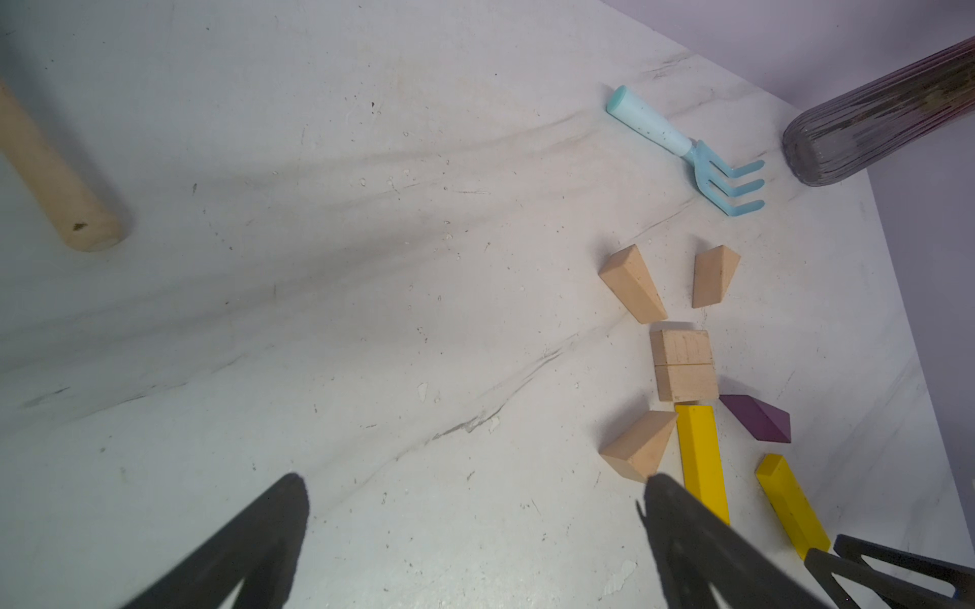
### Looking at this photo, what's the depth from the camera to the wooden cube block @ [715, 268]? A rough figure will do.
338 millimeters.

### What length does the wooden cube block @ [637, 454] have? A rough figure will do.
60 millimeters.

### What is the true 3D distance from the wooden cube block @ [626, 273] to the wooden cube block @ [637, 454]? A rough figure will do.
131 millimeters.

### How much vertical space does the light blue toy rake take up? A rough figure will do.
20 millimeters.

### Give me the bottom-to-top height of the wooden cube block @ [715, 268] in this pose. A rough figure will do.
29 millimeters.

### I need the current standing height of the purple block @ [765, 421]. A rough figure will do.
29 millimeters.

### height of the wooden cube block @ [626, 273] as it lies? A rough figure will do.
30 millimeters.

